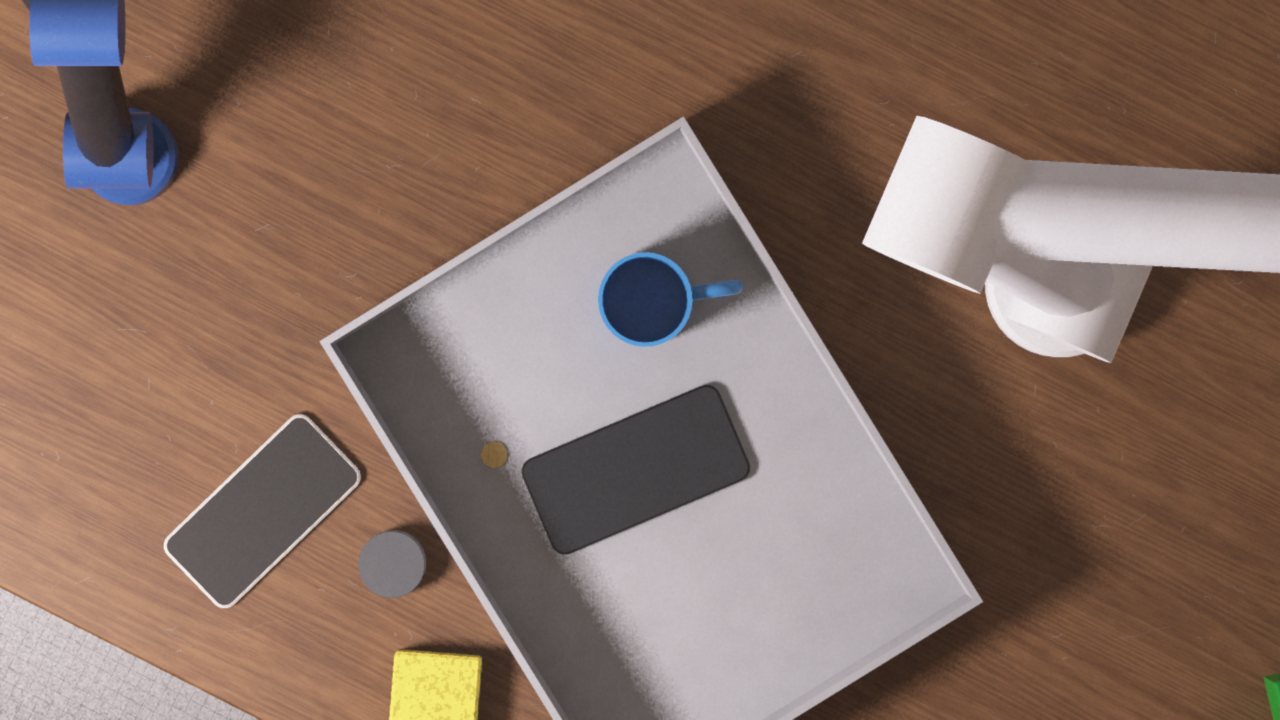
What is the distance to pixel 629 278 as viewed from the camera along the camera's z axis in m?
3.555

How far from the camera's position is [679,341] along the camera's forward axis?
3560 mm

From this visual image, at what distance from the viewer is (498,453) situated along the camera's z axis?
140.09 inches

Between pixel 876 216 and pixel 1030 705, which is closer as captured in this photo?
pixel 876 216

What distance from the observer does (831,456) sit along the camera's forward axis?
356.0cm

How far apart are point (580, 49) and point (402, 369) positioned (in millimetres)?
262

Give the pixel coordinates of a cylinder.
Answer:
[392,564]

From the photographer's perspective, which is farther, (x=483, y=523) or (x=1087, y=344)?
(x=483, y=523)

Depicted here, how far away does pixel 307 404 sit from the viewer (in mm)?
3563

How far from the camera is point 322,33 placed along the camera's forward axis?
356.1cm

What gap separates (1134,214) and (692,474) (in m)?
0.563

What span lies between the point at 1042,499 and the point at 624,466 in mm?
301

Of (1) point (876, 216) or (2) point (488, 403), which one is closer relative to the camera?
(1) point (876, 216)

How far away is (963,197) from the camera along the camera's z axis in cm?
307.1

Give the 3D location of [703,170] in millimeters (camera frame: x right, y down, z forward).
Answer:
(45, -136, 3559)

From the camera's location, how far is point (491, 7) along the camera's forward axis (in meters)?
3.561

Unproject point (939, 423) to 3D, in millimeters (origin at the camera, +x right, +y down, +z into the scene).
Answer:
(215, 45, 3563)

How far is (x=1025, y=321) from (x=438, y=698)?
519 millimetres
